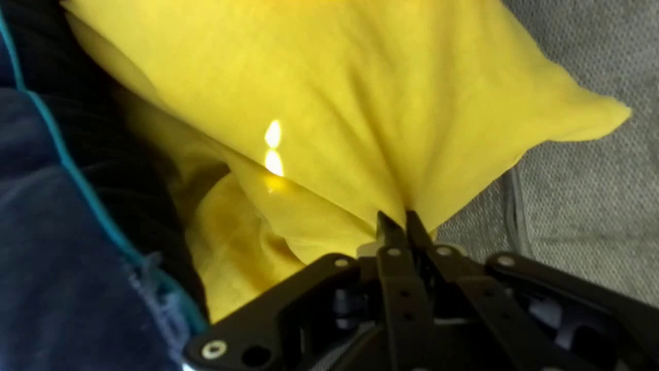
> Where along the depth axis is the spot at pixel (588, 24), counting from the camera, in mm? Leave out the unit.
241
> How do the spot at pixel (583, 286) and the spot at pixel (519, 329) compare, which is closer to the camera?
spot at pixel (519, 329)
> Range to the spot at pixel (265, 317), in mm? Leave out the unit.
95
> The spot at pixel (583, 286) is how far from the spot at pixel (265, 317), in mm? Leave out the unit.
89
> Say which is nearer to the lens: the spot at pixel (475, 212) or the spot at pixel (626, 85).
spot at pixel (626, 85)
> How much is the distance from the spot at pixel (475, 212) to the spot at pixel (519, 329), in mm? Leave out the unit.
247
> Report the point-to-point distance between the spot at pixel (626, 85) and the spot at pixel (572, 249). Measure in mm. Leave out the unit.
118
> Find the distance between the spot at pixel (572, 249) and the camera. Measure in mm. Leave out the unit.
280
